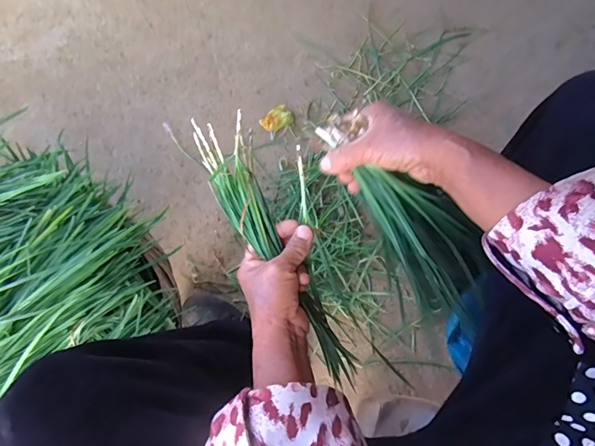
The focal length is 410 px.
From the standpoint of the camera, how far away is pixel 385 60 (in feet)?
3.135

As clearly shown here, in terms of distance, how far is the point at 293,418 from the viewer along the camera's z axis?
32.3 cm

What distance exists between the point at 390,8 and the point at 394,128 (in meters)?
0.756

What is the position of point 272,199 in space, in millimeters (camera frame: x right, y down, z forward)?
(-50, -47, 828)

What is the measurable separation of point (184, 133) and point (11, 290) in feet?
1.596

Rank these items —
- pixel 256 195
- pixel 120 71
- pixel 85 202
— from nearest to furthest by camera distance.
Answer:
1. pixel 256 195
2. pixel 85 202
3. pixel 120 71

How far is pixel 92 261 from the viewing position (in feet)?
1.809

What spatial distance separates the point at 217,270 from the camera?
2.595 ft

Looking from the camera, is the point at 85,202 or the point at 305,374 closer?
the point at 305,374

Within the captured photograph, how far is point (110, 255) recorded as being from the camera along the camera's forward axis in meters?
0.567

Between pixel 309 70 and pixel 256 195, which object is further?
pixel 309 70

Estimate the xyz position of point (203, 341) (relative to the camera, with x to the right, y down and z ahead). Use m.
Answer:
(-0.114, 0.143, 0.494)

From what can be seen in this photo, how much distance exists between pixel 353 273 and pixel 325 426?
0.459 metres

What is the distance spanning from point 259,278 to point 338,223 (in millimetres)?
420

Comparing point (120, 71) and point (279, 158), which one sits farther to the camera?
point (120, 71)

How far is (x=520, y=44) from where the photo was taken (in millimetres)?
926

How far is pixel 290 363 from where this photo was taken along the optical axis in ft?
1.175

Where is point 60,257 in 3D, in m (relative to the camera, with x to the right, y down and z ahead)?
(-0.298, 0.044, 0.516)

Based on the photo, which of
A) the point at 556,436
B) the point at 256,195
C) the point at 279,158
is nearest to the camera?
the point at 556,436

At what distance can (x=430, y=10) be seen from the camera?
3.179ft

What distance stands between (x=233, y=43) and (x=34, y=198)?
567 mm

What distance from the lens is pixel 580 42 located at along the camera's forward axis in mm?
936

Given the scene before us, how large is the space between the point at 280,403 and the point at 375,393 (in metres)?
0.434
